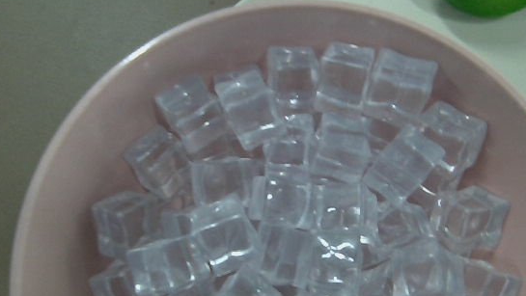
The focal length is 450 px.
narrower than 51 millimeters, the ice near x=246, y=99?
yes
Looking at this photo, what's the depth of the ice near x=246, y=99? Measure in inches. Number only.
8
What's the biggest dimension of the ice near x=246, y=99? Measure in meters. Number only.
0.03
